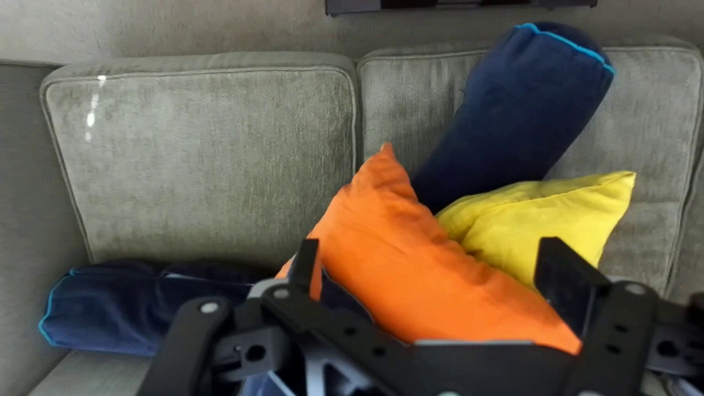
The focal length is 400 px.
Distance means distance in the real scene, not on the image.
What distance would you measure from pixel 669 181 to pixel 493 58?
38.3cm

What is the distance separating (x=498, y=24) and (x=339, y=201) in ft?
2.47

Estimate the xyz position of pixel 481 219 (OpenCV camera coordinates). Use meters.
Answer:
(0.168, 0.024, 0.534)

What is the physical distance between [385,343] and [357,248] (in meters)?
0.42

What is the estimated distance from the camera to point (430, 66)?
711mm

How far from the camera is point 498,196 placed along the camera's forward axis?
21.74 inches

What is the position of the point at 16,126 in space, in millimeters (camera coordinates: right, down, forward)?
(-600, -132, 716)

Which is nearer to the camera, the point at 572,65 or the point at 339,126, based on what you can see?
the point at 572,65

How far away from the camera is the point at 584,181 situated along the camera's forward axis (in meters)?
0.55

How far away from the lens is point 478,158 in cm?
56.9

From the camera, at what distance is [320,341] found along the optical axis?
0.290 feet

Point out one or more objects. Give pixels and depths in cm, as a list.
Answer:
- orange pillow [407, 253]: 49.1 cm
- bolster [517, 109]: 53.9 cm

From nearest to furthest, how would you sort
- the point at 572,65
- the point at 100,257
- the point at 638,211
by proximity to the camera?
1. the point at 572,65
2. the point at 638,211
3. the point at 100,257

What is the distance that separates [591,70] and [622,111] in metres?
0.20

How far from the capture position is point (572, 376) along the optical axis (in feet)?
0.24

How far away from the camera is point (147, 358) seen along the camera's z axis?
760mm

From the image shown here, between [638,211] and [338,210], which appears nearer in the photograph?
[338,210]

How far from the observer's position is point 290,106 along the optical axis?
0.71 metres
